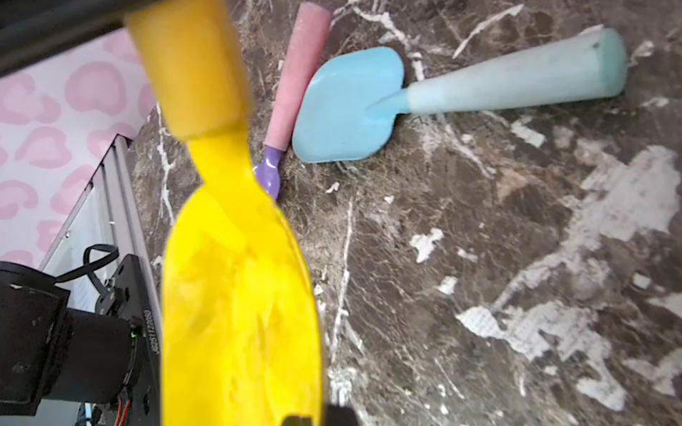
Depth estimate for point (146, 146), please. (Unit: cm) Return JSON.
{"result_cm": 53.2}
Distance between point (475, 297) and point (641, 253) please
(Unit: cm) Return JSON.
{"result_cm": 6.6}
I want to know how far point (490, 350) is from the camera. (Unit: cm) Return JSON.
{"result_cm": 21.5}
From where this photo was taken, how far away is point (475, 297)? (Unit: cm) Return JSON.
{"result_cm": 22.6}
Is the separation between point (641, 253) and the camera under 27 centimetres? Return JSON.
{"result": true}
